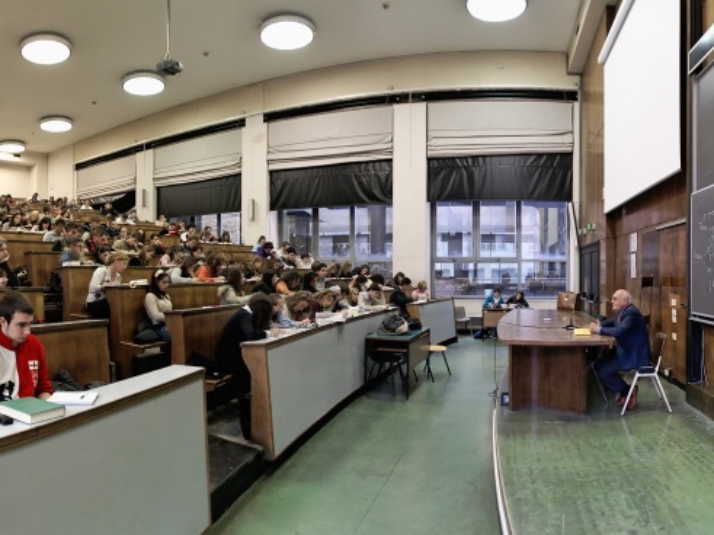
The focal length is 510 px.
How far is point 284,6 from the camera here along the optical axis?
25.7 feet

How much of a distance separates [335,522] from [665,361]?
4067 millimetres

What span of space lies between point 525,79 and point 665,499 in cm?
841

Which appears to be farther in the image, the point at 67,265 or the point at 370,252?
the point at 370,252

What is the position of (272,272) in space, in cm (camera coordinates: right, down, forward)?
(-103, 6, 613)

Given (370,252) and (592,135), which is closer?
(592,135)

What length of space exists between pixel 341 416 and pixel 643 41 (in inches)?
187

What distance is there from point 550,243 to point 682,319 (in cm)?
553

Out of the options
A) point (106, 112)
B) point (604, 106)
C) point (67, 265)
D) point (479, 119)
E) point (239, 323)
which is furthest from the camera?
point (106, 112)

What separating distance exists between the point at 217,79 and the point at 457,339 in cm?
731

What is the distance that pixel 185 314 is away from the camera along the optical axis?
3965 mm

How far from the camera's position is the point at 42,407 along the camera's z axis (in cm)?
163

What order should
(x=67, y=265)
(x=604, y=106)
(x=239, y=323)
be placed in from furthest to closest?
(x=604, y=106)
(x=67, y=265)
(x=239, y=323)

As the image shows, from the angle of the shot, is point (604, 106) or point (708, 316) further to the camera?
point (604, 106)

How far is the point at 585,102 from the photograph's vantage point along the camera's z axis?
8850mm

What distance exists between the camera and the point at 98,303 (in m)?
4.65

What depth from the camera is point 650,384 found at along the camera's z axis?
4999 mm

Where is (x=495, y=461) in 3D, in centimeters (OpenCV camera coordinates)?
(88, 125, 331)

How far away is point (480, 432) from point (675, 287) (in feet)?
7.74

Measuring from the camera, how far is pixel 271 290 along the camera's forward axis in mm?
5770

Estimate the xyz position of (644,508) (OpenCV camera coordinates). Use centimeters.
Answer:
(140, 118, 255)

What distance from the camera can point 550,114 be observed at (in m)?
9.45

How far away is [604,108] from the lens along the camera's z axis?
7284 mm
